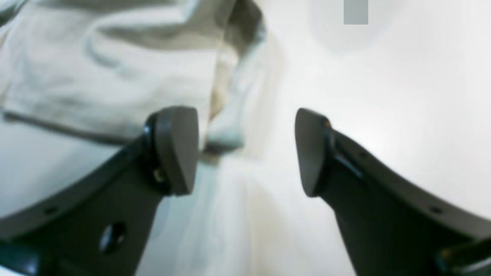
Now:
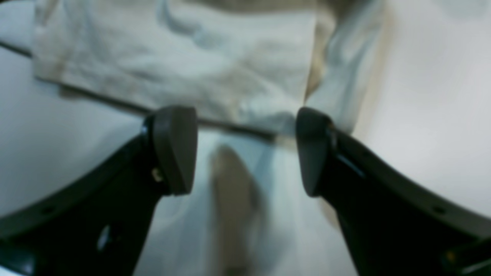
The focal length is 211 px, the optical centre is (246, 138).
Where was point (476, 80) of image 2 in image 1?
[343, 112]
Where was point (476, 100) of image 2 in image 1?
[342, 126]
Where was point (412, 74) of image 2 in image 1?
[297, 107]
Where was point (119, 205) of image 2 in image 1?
on the gripper
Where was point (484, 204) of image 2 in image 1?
hidden
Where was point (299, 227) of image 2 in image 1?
[211, 228]
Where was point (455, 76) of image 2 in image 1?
[328, 109]
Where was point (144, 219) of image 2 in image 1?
on the gripper
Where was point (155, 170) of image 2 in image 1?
on the gripper
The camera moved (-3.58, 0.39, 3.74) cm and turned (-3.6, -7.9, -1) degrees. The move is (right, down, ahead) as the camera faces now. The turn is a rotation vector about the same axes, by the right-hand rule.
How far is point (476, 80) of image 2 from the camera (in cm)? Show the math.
Same point in image 1: (343, 112)
Lens distortion: too large to triangulate
Depth by eye ≈ 12.8 cm
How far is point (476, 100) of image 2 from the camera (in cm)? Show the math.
Same point in image 1: (342, 126)
Lens distortion: too large to triangulate
Depth by eye ≈ 12.6 cm
